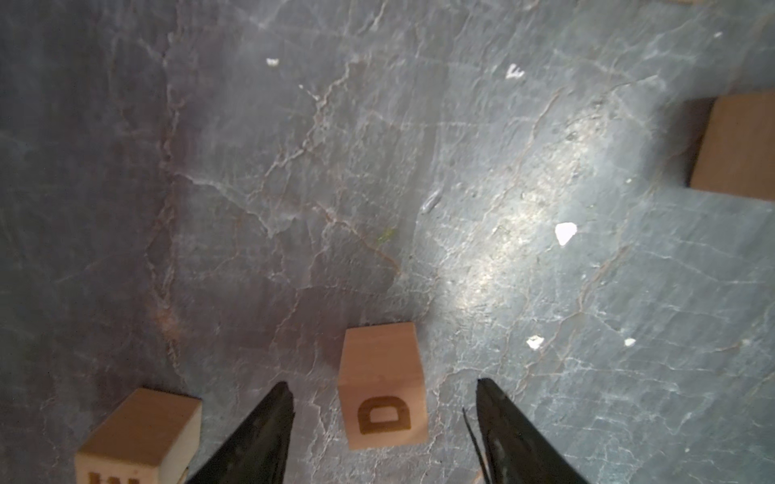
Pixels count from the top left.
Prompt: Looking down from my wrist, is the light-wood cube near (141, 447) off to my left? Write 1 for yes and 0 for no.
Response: 1

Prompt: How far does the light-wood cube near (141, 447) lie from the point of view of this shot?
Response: 109 millimeters.

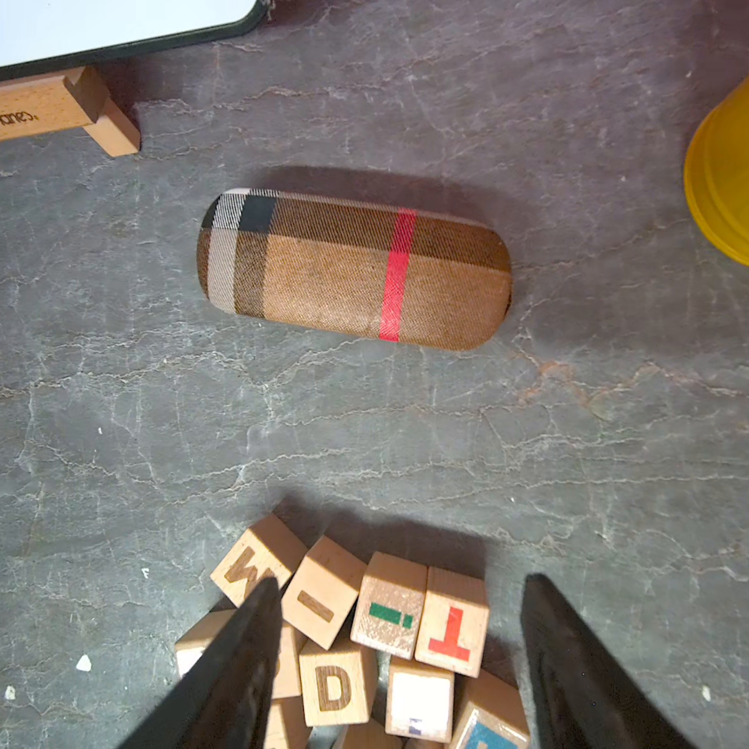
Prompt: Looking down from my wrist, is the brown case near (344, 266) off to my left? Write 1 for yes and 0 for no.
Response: 1

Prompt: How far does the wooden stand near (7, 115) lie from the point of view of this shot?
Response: 207 millimeters.

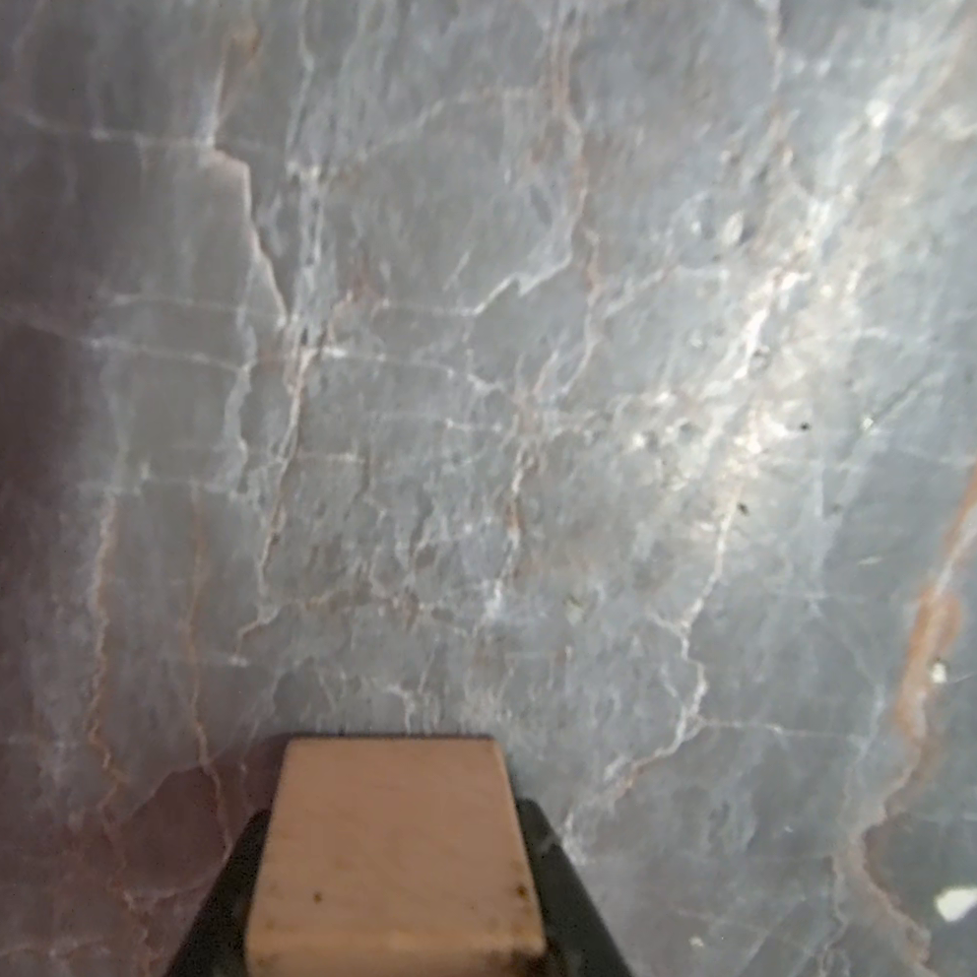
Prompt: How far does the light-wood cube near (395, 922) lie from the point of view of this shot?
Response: 69 millimeters.

